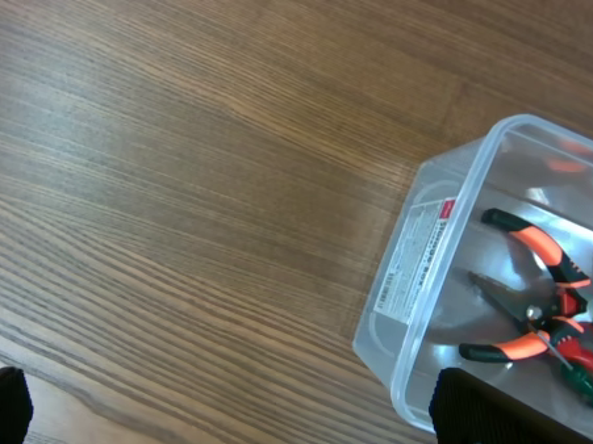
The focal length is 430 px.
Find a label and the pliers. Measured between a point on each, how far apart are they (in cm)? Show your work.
Label: pixel (427, 216), depth ≈ 26.9 cm
Pliers: pixel (563, 313), depth ≈ 32.0 cm
Difference across the image ≈ 14.6 cm
Depth difference = 32.0 − 26.9 = 5.1 cm
Distance = √(difference across the image² + depth difference²) = √(14.6² + 5.1²) = 15.5 cm
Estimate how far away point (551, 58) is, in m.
0.336
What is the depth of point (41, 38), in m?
0.303
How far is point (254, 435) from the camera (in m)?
0.326
